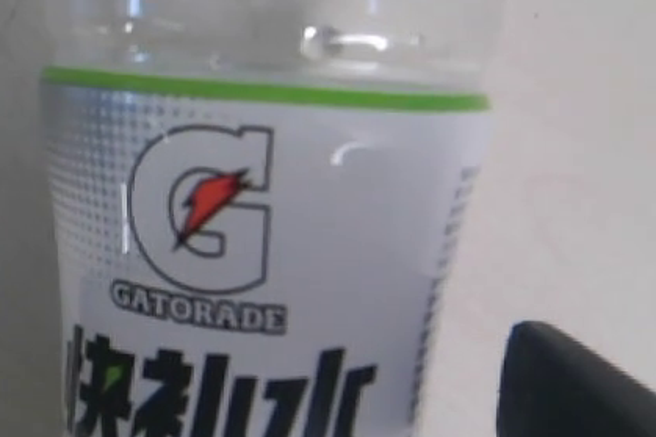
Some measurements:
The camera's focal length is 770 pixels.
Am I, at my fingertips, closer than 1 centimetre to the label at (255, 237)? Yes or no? no
